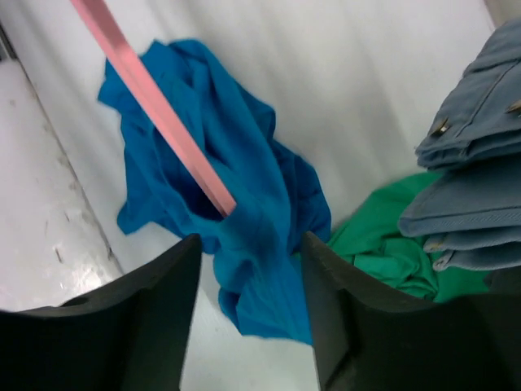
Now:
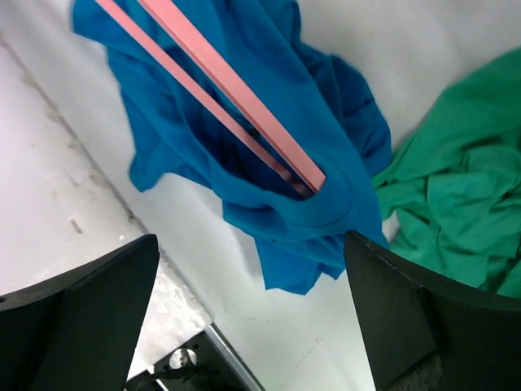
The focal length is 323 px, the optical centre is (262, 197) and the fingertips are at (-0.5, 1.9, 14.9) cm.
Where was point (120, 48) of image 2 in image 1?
[133, 120]
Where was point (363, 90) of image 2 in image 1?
[314, 182]
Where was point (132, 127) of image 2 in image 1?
[127, 180]
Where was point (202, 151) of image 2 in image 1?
[179, 201]
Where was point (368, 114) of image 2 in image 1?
[315, 201]
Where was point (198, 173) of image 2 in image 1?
[175, 225]
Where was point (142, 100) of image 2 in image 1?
[143, 162]
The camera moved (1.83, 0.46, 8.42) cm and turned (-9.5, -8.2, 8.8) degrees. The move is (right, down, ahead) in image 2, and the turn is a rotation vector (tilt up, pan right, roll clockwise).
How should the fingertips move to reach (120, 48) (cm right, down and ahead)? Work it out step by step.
Same point in image 1: (133, 120)
Lens distortion: small
With the camera's turn undone = (133, 120) rotated by (9.5, 8.2, -8.8) degrees = (165, 84)
Shift in x = 165 − 120 = 45 px
Pixels from centre = 165 − 262 = -97 px
Depth = (focal length × move right − pixels from centre × move ahead) / shift = (323 × 1.83 − (-97) × 8.42) / 45 = (591.09 − (-816.74)) / 45 = 1407.83 / 45 = 31.3 cm
Right of the camera ≈ -13.9 cm
Down from the camera ≈ -14.7 cm
From the fingertips = (right, down, depth) − fingertips = (-13.9, -14.7, 31.3) − (-0.5, 1.9, 14.9) = (-13.4, -16.6, 16.4) cm
Between the fingers? no
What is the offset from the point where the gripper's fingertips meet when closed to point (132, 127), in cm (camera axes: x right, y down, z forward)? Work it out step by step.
Same point in image 1: (127, 180)
Lens distortion: small
With the camera's turn undone = (127, 180) rotated by (9.5, 8.2, -8.8) degrees = (172, 145)
Shift in x = 172 − 132 = 40 px
Pixels from centre = 172 − 262 = -90 px
Depth = (focal length × move right − pixels from centre × move ahead) / shift = (323 × 1.83 − (-90) × 8.42) / 40 = (591.09 − (-757.8)) / 40 = 1348.89 / 40 = 33.7 cm
Right of the camera = (x − centre x) × depth / focal length = (132 − 262) × 33.7 / 323 = -13.6 cm
Down from the camera = (y − centre y) × depth / focal length = (127 − 197) × 33.7 / 323 = -7.3 cm
From the fingertips = (right, down, depth) − fingertips = (-13.6, -7.3, 33.7) − (-0.5, 1.9, 14.9) = (-13.1, -9.2, 18.8) cm
Between the fingers? no
